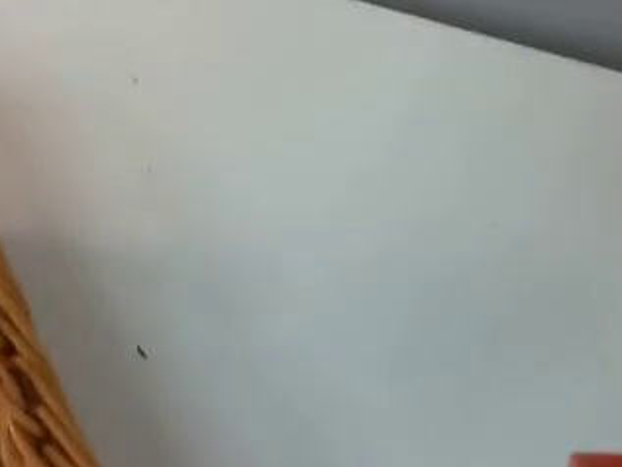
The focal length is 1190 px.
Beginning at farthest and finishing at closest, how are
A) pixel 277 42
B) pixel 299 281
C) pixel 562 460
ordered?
pixel 277 42, pixel 299 281, pixel 562 460

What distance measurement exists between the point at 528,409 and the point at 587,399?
0.017m

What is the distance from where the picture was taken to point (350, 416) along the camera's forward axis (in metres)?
0.339

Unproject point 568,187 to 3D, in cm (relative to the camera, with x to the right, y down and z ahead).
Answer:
(7.7, -1.4, 35.5)

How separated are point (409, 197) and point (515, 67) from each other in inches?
2.09

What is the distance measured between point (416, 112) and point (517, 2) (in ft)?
0.222

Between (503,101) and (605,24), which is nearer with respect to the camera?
(503,101)

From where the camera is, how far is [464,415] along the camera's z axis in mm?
336

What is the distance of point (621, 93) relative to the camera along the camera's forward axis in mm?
363

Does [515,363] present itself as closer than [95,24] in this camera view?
Yes

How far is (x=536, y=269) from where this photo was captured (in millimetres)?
348

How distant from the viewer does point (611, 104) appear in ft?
1.189

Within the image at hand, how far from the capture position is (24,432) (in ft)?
0.929

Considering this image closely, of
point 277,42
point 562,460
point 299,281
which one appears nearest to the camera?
point 562,460

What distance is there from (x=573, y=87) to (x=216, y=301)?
126mm

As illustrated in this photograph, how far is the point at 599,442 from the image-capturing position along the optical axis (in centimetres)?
32.9

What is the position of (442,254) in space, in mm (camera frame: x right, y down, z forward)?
(39, 6, 353)

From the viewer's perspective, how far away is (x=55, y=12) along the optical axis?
1.294ft

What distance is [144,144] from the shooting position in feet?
1.232

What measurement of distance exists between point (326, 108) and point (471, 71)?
0.046 metres

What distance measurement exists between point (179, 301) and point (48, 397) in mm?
78

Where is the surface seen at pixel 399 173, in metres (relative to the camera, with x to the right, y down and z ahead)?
(0.027, -0.018, 0.363)
